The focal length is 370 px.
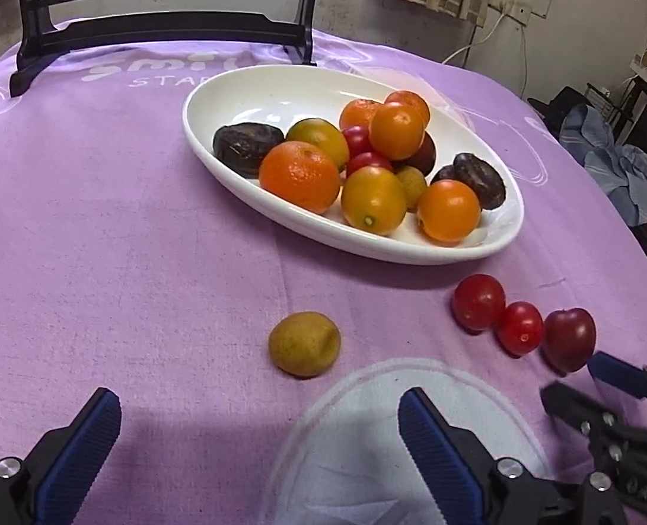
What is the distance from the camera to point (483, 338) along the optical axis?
19.1 centimetres

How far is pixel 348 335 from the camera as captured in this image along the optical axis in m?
0.169

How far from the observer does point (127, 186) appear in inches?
7.82

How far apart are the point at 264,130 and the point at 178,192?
0.066m

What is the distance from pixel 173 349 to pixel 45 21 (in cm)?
47.8

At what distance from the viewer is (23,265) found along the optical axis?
0.472 feet

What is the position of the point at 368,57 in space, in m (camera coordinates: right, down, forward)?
(0.076, -0.295, 0.468)

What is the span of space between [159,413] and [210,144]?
0.533 feet

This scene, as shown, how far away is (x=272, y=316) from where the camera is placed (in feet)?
0.543

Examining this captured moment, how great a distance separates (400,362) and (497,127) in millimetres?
387

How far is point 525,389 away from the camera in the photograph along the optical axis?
0.578 feet

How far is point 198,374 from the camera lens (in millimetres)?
139

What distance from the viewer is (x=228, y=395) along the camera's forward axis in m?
0.136

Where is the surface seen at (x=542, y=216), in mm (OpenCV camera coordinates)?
(213, -48, 306)

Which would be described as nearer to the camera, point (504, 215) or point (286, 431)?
point (286, 431)

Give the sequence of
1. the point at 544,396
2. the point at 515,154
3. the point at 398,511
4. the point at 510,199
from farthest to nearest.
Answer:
the point at 515,154, the point at 510,199, the point at 544,396, the point at 398,511

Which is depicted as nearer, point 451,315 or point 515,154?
point 451,315

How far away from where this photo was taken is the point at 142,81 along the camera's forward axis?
0.295 metres

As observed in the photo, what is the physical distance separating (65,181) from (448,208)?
0.785 ft

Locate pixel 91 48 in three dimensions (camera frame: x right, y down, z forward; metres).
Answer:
(-0.295, -0.305, 0.361)

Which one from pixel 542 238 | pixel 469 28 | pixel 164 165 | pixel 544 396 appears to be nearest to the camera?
pixel 544 396

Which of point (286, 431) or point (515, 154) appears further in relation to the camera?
point (515, 154)

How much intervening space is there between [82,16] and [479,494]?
1219 mm
